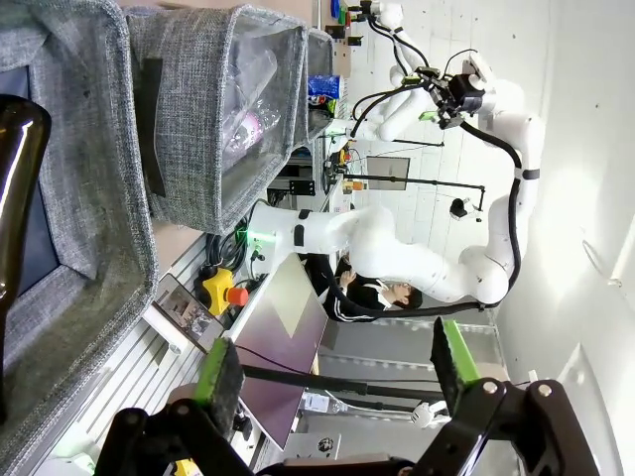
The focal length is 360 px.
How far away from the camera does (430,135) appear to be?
329.4 centimetres

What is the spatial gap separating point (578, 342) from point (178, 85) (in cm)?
283.5

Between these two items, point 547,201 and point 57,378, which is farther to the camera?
point 547,201

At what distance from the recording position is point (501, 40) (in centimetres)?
266.1

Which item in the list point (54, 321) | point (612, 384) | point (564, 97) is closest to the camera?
point (54, 321)

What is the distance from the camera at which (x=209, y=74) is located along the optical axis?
25.2 cm

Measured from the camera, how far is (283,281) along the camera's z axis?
111.5 cm

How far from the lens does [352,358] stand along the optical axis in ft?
10.725

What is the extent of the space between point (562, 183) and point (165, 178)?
320.0 centimetres

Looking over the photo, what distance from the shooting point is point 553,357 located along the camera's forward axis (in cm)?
241.3

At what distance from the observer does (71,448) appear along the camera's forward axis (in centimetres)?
35.1

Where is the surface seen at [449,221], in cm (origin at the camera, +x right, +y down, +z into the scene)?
(140.7, -23.6, 366.9)

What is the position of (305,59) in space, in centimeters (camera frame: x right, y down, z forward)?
(-2.0, -28.1, 50.2)

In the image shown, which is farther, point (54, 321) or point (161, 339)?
point (161, 339)

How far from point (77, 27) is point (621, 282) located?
2571 millimetres

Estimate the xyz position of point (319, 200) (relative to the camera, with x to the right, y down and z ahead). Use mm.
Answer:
(10, -246, 2052)

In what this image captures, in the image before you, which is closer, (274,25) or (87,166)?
(87,166)

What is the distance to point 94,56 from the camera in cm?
19.0

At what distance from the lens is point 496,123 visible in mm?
737

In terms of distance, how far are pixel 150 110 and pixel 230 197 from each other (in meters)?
0.165

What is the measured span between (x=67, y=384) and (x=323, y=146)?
6.001 ft

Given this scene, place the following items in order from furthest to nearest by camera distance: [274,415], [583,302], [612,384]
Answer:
1. [583,302]
2. [612,384]
3. [274,415]

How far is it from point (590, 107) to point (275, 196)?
8.092 ft
